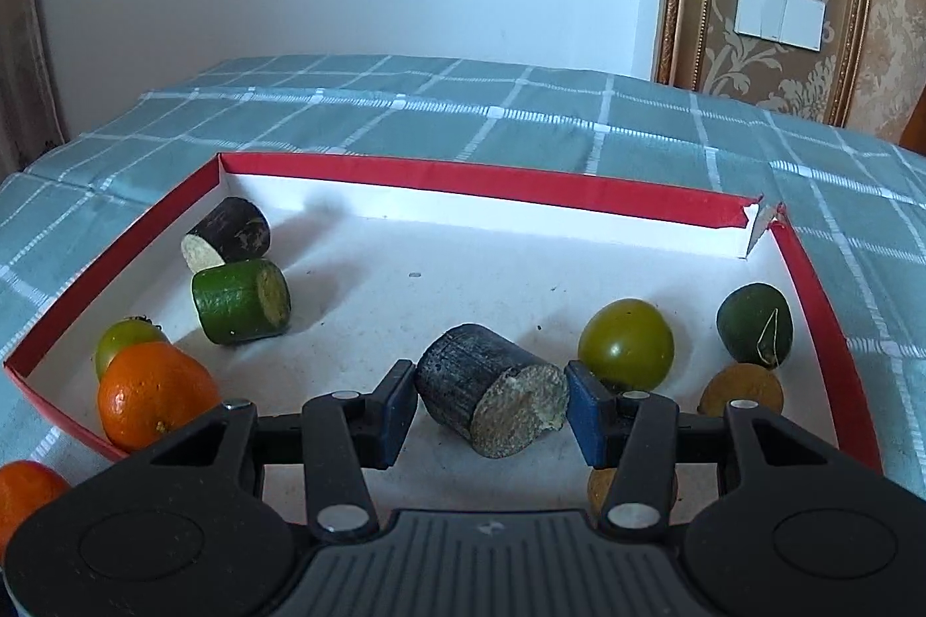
### To carry something from the dark cut cylinder seen at (485,387) over to the dark green fruit seen at (753,322), which direction in the camera image does the arm travel, right or left?
(a) left
(b) right
(b) right

### From the camera's spot, on which side of the dark green fruit seen at (753,322) should I tell someone to look for the dark cut cylinder seen at (485,387), right or left?
(a) right
(b) left
(b) left

